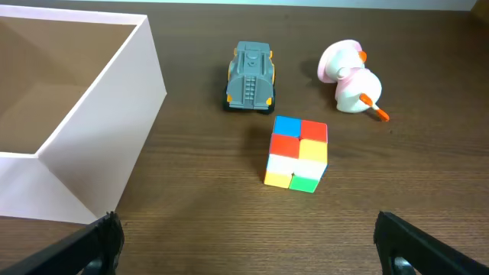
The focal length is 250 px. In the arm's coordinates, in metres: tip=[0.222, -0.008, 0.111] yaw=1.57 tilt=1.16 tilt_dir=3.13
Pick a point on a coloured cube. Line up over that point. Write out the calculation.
Coloured cube: pixel (297, 153)
Going straight down, the gripper lands: below the picture
Offset right in the picture: about 0.049 m
Offset up in the picture: about 0.092 m
Picture right, in the arm's axes = (cos(yaw), sin(yaw)) = (cos(1.57), sin(1.57)) = (0.001, 1.000)
Picture up, in the arm's axes = (-sin(yaw), cos(yaw)) = (-1.000, 0.001)
Move = offset right * picture right + offset up * picture up = 0.049 * (0.001, 1.000) + 0.092 * (-1.000, 0.001) = (-0.092, 0.049) m
New position = tip + move = (0.222, -0.008) + (-0.092, 0.049) = (0.130, 0.041) m
Distance to move = sqrt((-0.092)^2 + 0.049^2) = 0.104 m
Lined up already (within 0.02 m)? 0.104 >= 0.02, so no
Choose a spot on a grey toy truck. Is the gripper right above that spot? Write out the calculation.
Grey toy truck: pixel (250, 75)
Going straight down, the gripper lands: below the picture
Offset right in the picture: about 0.010 m
Offset up in the picture: about 0.185 m
Picture right, in the arm's axes = (cos(yaw), sin(yaw)) = (cos(1.57), sin(1.57)) = (0.001, 1.000)
Picture up, in the arm's axes = (-sin(yaw), cos(yaw)) = (-1.000, 0.001)
Move = offset right * picture right + offset up * picture up = 0.010 * (0.001, 1.000) + 0.185 * (-1.000, 0.001) = (-0.185, 0.010) m
New position = tip + move = (0.222, -0.008) + (-0.185, 0.010) = (0.037, 0.002) m
Distance to move = sqrt((-0.185)^2 + 0.010^2) = 0.185 m
Lined up (within 0.02 m)? 0.185 >= 0.02, so no
